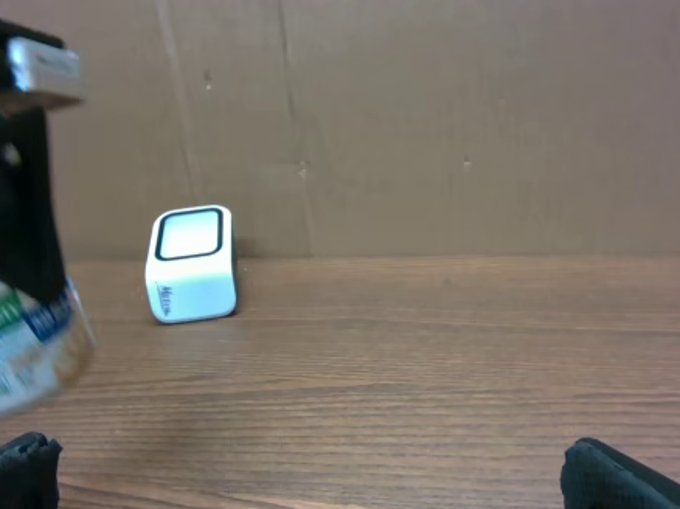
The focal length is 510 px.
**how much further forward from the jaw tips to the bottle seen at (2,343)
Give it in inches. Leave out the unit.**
3.8

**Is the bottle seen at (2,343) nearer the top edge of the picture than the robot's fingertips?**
yes

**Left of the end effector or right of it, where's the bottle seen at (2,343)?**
left

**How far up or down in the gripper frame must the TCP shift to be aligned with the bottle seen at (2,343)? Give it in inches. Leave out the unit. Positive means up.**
-1.3

